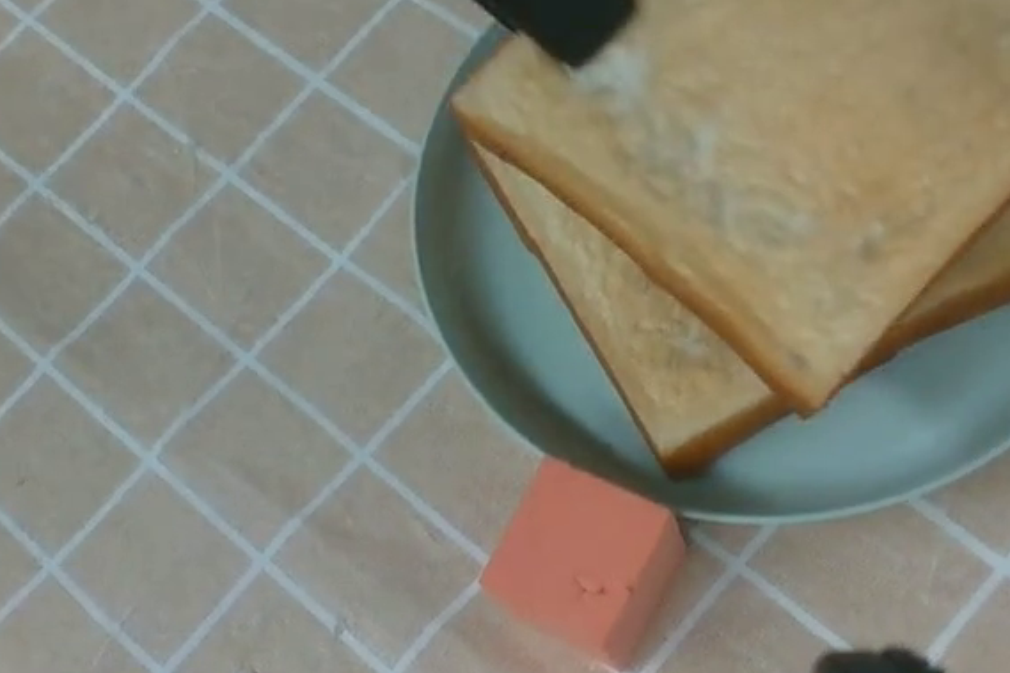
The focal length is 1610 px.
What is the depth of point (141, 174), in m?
0.489
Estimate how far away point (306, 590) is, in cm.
42.5
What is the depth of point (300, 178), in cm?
47.5
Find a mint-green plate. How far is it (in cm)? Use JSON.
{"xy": [922, 427], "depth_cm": 40.2}
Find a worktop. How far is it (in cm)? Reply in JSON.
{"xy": [34, 427], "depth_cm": 46.3}
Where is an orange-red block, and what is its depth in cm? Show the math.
Position in the image: (581, 576)
Edges: (510, 522), (665, 603)
Size in pixels = √((665 - 510)² + (603 - 522)²) = 175 px
True size ≈ 4.4 cm
Depth = focal length · true size / size in pixels = 1610 · 4.4 / 175 = 40.5 cm
